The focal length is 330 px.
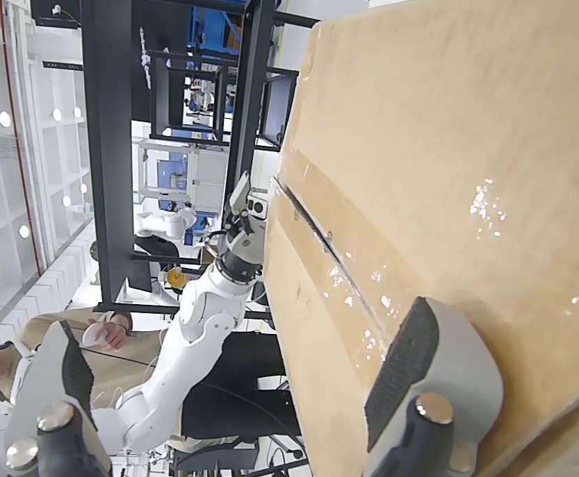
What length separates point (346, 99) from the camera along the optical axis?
20.5 cm

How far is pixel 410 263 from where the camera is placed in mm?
130

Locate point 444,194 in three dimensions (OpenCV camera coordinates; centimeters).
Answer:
(5.2, -1.3, 11.9)

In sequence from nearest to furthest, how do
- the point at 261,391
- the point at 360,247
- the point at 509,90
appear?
the point at 509,90
the point at 360,247
the point at 261,391

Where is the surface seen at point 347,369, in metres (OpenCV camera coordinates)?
(0.029, 0.068, 0.165)

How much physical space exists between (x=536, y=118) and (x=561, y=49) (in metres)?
0.017

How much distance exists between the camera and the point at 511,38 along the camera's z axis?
103mm

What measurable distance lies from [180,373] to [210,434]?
533 mm

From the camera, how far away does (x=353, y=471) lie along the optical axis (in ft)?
0.474

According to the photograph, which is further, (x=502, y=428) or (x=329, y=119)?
(x=329, y=119)

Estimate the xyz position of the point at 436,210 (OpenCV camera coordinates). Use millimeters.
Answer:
(50, -8, 121)

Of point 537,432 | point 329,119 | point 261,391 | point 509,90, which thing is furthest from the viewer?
point 261,391

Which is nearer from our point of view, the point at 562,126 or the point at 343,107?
the point at 562,126

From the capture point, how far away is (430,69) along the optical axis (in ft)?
0.448

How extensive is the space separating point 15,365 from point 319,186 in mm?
1147

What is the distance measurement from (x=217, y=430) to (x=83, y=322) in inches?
20.95

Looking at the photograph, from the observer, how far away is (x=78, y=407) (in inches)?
2.73

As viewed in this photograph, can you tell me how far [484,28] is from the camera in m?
0.113

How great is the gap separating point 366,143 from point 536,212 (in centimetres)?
10.0

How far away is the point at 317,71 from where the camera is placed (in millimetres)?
258

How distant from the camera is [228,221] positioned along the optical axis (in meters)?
0.460

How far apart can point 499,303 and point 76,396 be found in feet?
0.376

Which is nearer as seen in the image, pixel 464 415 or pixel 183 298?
pixel 464 415
